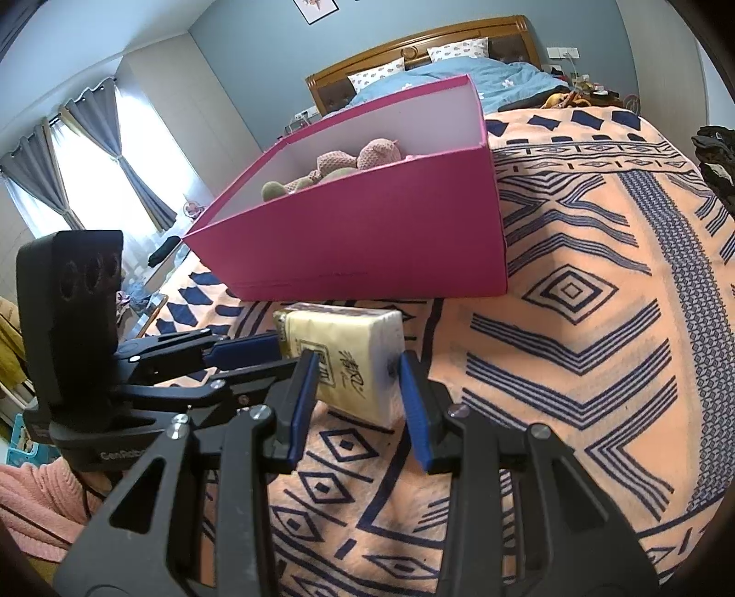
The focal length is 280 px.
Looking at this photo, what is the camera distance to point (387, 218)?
0.157 meters

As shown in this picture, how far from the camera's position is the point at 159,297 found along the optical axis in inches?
18.92

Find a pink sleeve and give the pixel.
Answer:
[42, 501]

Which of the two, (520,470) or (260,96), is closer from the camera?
(520,470)

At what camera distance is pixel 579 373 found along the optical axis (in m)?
0.116

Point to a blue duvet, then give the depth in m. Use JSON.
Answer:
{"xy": [496, 74], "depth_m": 1.058}

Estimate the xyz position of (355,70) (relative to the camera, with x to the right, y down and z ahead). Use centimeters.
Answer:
(-0.5, -162.3, 165.8)

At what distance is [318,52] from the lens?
1.667 metres

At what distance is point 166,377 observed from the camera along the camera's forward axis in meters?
0.143

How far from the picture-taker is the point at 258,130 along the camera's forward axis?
2.448m

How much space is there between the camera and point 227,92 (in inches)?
85.31

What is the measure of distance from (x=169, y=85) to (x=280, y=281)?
2.835 m

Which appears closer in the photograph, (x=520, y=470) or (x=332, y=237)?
(x=520, y=470)

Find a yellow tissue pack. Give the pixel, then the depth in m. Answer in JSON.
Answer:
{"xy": [349, 335], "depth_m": 0.117}

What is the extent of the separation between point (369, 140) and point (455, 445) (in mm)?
377

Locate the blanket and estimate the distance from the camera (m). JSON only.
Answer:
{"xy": [597, 322], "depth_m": 0.126}

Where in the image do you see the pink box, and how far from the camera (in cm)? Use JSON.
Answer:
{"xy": [368, 239], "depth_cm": 17.6}

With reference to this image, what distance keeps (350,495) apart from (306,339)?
9.6 centimetres

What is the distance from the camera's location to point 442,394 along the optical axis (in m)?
0.087

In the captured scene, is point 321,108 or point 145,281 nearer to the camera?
point 145,281

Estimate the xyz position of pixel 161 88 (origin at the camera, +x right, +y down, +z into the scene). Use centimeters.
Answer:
(-174.6, -178.8, 159.0)

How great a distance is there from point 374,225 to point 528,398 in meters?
0.134
